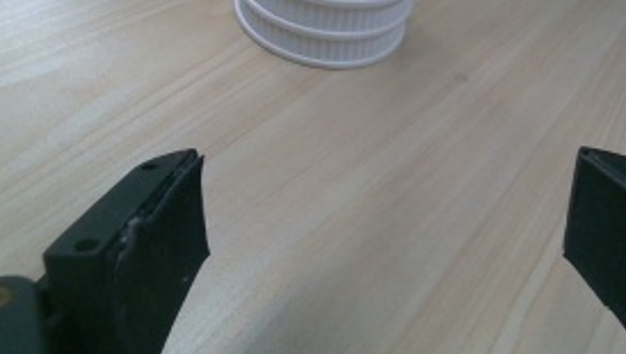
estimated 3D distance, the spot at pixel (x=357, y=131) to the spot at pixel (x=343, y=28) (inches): 1.6
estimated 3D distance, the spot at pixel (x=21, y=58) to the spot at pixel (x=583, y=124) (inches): 8.8
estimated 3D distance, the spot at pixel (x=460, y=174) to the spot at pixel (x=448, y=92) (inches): 1.7
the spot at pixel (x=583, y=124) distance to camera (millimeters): 205
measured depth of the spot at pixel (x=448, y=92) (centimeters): 20.5
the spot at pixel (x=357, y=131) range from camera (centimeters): 18.4
